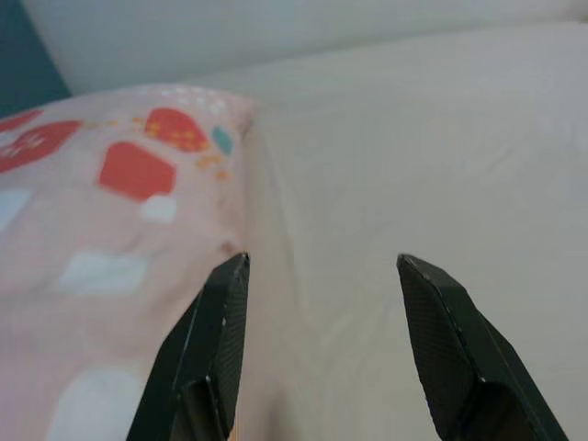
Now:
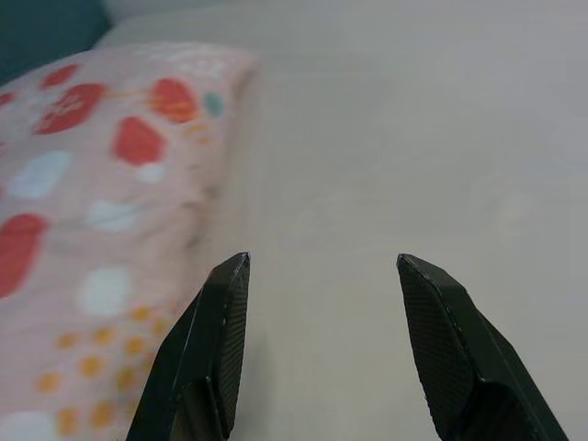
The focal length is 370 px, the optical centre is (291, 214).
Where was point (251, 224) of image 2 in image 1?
[307, 278]
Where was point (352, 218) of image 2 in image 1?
[448, 246]
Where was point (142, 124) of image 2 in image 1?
[141, 150]
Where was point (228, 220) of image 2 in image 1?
[271, 279]
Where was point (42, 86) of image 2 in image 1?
out of view
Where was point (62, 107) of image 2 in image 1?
[13, 149]
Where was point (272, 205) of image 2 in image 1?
[328, 249]
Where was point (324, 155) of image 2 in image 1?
[374, 183]
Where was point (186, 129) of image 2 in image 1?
[200, 159]
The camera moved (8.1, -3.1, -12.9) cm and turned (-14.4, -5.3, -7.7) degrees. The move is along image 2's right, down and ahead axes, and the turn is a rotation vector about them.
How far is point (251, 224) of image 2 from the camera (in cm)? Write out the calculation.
In image 1: (307, 278)
Lens distortion: small
With the camera's turn undone = (307, 278) rotated by (14.4, 5.3, 7.7) degrees = (339, 189)
Disparity in x = 339 - 251 = 88 px
Pixels from centre = 339 - 291 = 48 px
Depth = (focal length × move right - pixels from centre × move ahead) / disparity = (370 × 8.1 - 48 × (-12.9)) / 88 = (2997 - (-619.2)) / 88 = 3616.2 / 88 = 41.1 cm
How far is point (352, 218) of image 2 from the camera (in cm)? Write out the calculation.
In image 1: (448, 246)
Lens distortion: small
With the camera's turn undone = (448, 246) rotated by (14.4, 5.3, 7.7) degrees = (491, 176)
Disparity in x = 491 - 352 = 139 px
Pixels from centre = 491 - 291 = 200 px
Depth = (focal length × move right - pixels from centre × move ahead) / disparity = (370 × 8.1 - 200 × (-12.9)) / 139 = (2997 - (-2580)) / 139 = 5577 / 139 = 40.1 cm
